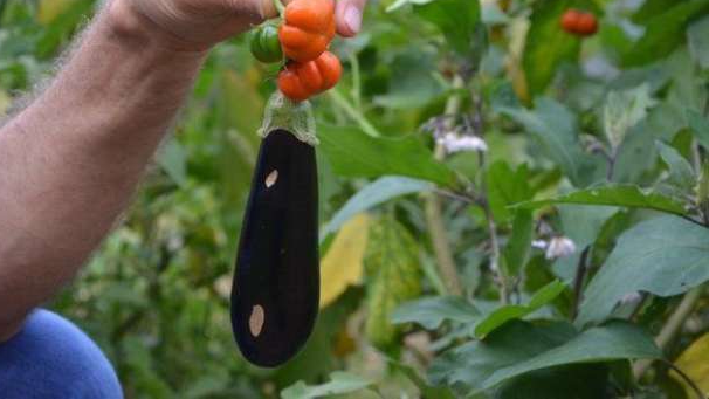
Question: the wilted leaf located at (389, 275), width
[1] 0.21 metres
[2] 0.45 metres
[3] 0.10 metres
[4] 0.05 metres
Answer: 4

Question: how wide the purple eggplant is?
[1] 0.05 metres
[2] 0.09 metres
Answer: 1

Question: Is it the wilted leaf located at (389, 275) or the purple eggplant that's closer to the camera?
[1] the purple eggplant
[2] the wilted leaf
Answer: 1

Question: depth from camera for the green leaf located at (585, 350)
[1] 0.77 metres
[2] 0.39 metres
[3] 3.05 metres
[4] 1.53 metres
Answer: 4

